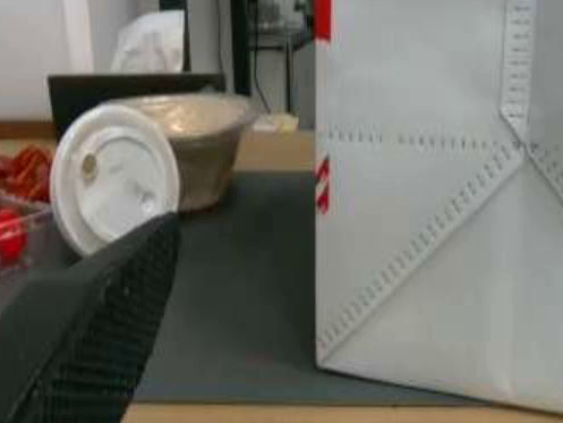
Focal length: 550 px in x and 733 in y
From the viewpoint, the point at 3,113 is farther than the food delivery bag at 536,137 by approximately sixty-nine centimetres.
From the viewpoint, the point at 27,52 is farther than the point at 450,302 by approximately sixty-three centimetres.
From the viewpoint, the point at 272,356 is farther than the point at 506,140 by approximately seven centimetres.
The picture puts the point at 551,201 at a depth of twenty-one centimetres.
The distance separating the point at 450,302 and the food delivery bag at 536,137 is roughly seven centimetres.
